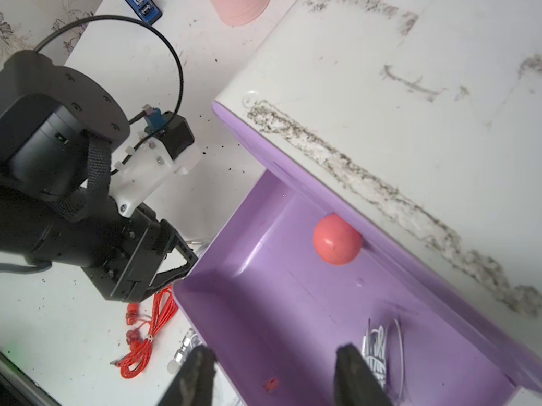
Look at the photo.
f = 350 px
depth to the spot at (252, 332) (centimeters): 30.0
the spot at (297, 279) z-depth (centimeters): 30.4
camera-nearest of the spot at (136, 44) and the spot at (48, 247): spot at (48, 247)
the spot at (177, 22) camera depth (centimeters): 57.7
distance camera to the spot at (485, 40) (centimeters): 13.8
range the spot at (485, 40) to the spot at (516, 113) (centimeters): 3.3
